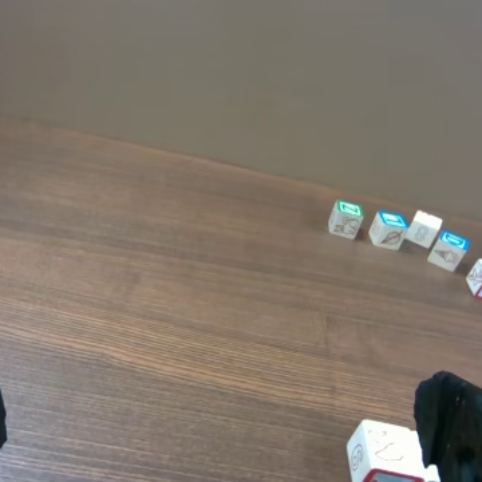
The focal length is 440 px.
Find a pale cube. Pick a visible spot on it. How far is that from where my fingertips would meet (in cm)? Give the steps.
Where the fingertips would meet: at (215, 396), depth ≈ 9.5 cm
Pale cube: at (387, 229), depth ≈ 48.8 cm
Ahead = object depth - fingertip depth = 48.8 - 9.5 = 39.3 cm
Right of the fingertips ≈ 19.0 cm
Down from the fingertips ≈ -4.8 cm
Straight-line distance = √(ahead² + right² + down²) = √(39.3² + 19.0² + (-4.8)²) = 43.9 cm
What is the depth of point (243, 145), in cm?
60.2
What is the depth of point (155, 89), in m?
0.576
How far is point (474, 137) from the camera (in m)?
0.561
